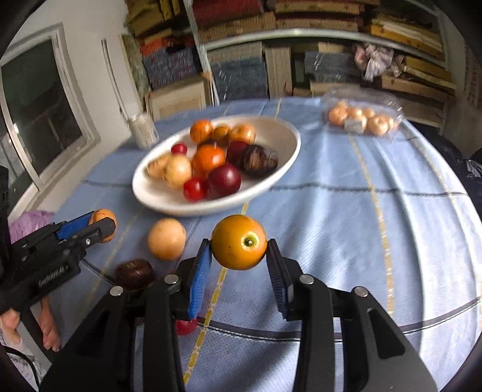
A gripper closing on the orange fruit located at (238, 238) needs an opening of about 0.03 m.
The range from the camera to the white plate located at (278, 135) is 0.28 m.
